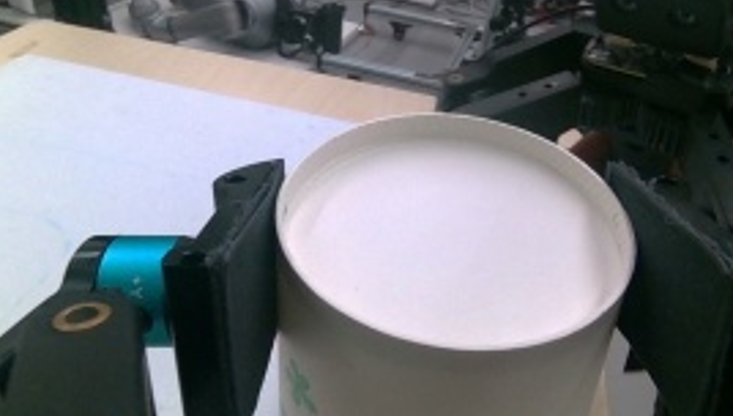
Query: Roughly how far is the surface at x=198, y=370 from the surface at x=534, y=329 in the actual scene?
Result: 0.05 meters
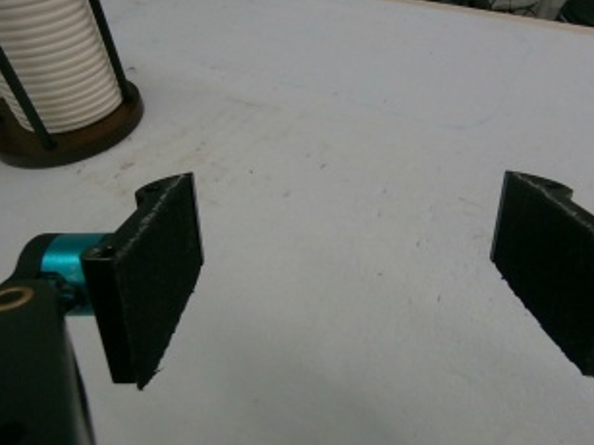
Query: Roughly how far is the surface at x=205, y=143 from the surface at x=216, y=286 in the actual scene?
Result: 0.12 meters
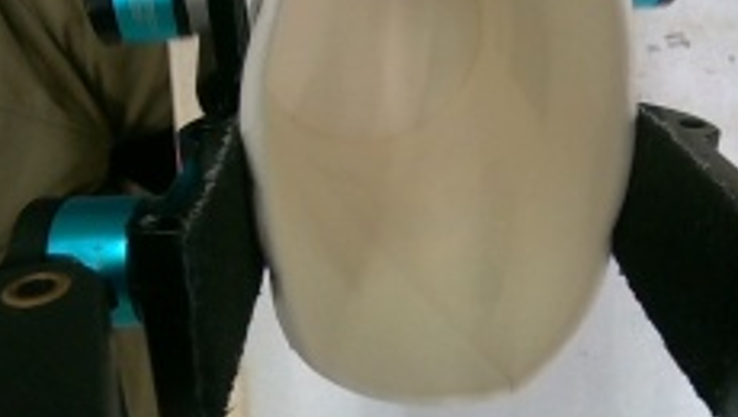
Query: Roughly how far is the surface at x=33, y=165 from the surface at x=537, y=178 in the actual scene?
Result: 0.29 meters
